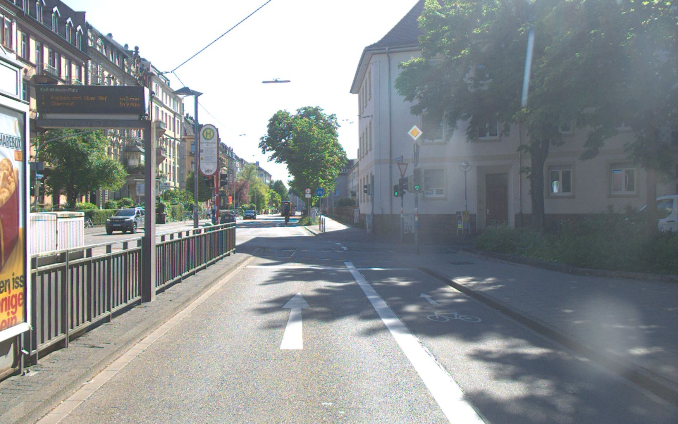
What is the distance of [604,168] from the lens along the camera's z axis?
3143 cm

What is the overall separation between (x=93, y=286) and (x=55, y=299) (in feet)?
3.37

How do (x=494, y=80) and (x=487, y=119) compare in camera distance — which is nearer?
(x=494, y=80)

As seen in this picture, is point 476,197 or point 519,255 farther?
point 476,197

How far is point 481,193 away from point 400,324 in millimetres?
27165

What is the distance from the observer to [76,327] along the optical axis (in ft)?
21.8

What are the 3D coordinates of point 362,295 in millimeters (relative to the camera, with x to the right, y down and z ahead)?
(428, 1473, 11537)

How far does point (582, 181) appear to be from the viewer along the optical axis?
32017mm

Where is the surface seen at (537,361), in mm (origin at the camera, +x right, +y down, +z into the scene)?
(2071, 1479, 6542)

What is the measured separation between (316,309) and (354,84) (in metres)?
36.8

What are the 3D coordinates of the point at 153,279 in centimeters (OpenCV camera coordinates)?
(-287, 99, 967)

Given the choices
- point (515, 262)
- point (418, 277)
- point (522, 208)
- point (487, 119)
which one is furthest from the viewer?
point (522, 208)

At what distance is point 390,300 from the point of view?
10845 mm

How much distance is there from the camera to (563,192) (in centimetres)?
3268

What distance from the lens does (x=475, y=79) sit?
31.3 m

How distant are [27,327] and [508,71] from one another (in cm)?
2366

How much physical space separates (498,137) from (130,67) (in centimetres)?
5647

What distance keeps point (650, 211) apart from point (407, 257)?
8024 millimetres

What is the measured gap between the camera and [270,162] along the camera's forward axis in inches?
3084

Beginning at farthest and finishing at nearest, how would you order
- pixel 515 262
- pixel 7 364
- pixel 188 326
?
pixel 515 262 → pixel 188 326 → pixel 7 364

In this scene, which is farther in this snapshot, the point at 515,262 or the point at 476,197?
the point at 476,197

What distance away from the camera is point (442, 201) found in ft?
116

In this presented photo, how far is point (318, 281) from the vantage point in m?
13.9
